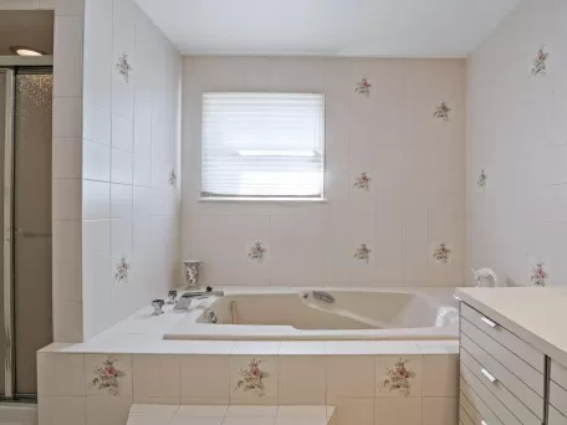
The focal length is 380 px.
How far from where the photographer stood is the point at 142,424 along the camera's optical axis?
1.50m

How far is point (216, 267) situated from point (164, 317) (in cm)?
68

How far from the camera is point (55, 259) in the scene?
1722 mm

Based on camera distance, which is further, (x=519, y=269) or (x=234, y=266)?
(x=234, y=266)

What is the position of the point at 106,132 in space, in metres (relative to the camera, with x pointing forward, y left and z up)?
(1.89, 0.82, 0.38)

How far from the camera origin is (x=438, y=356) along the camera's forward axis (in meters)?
1.49

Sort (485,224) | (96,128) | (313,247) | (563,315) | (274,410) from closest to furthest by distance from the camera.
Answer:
(563,315) < (274,410) < (96,128) < (485,224) < (313,247)

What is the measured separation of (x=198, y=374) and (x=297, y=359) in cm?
41

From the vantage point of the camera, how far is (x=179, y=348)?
1634 mm

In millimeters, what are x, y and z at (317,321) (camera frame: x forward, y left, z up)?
(2418, -235, -701)

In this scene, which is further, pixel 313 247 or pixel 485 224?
pixel 313 247

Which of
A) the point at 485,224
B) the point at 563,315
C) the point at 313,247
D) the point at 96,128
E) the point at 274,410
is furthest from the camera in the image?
the point at 313,247

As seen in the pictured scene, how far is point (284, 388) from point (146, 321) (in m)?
0.85

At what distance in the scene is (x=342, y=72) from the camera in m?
2.61

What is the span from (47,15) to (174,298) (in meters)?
1.57

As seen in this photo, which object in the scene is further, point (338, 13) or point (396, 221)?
point (396, 221)

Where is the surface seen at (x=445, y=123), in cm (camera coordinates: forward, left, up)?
(254, -116, 63)

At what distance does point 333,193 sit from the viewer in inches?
103

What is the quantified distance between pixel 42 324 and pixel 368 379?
157 cm

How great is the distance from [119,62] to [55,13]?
12.5 inches

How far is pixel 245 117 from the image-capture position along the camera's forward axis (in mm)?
2688

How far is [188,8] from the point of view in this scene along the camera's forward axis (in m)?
2.11

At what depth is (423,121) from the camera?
8.38 feet
